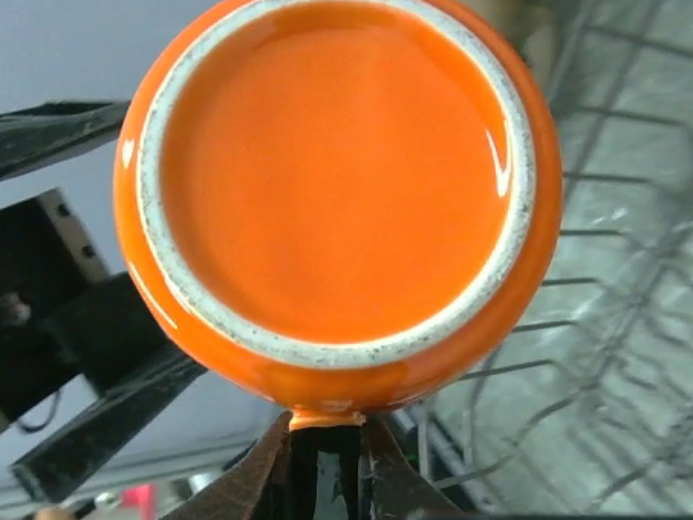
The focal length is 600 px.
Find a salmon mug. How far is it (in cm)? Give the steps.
Position in the image: (337, 169)
Edges: (115, 208), (559, 208)
Size in the image = 559 - 115 = 444 px
Real size ≈ 7.8 cm
Depth = focal length * real size / size in the image = 600 * 7.8 / 444 = 10.5 cm
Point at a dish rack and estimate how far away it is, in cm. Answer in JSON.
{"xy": [663, 383], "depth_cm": 31.5}
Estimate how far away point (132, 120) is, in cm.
10.6
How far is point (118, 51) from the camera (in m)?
0.481
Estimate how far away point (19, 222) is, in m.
0.231
